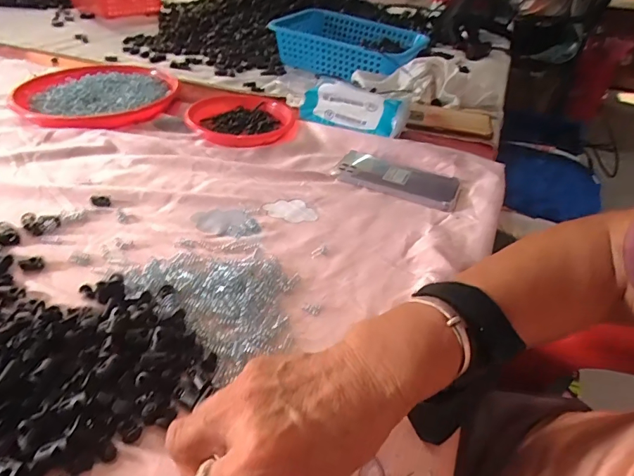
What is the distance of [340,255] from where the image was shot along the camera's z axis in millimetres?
427

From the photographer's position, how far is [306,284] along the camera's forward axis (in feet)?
1.297

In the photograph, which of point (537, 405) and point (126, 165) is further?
point (126, 165)

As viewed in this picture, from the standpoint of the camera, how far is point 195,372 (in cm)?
30.9

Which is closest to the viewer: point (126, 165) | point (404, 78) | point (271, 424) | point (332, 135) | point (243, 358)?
point (271, 424)

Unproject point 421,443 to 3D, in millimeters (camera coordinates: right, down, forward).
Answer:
(69, 135, 277)

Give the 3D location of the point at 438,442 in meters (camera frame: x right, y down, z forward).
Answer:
(0.079, 0.134, 0.275)

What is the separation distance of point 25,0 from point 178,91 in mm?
961

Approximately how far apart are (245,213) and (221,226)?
0.036m

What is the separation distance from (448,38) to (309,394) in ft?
4.514

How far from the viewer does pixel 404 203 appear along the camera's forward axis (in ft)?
1.741

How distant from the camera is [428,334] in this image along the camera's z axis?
9.63 inches

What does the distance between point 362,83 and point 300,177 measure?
0.364 m

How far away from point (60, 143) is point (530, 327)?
62.8 cm

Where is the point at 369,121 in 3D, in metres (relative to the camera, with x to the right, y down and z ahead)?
(0.082, -0.183, 0.659)

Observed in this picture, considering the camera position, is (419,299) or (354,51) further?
(354,51)

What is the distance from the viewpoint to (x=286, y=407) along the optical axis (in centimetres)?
21.2

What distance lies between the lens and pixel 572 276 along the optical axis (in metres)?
0.273

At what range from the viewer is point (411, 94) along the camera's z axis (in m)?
0.795

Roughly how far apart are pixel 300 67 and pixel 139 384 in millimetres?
818

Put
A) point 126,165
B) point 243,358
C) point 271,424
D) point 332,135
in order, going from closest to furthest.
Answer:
1. point 271,424
2. point 243,358
3. point 126,165
4. point 332,135

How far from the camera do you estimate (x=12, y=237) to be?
42.3cm

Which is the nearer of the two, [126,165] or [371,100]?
[126,165]
